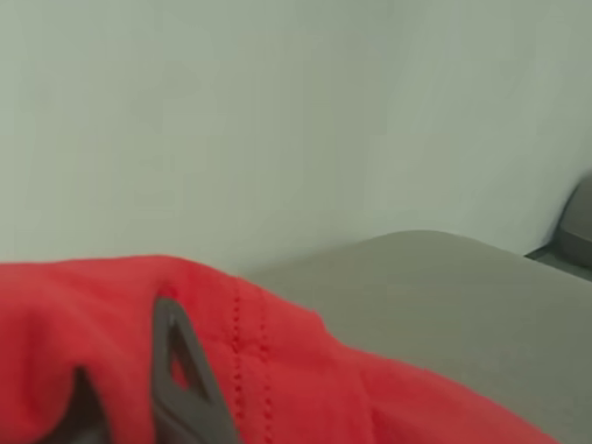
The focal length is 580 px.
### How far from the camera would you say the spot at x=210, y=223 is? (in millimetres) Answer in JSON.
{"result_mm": 521}

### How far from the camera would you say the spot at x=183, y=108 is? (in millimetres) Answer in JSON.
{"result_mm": 456}

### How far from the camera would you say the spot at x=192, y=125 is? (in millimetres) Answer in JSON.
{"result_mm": 469}

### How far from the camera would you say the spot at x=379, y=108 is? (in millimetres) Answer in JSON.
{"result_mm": 623}

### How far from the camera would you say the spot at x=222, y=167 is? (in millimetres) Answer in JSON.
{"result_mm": 505}

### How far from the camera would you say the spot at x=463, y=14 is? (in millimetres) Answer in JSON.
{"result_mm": 656}

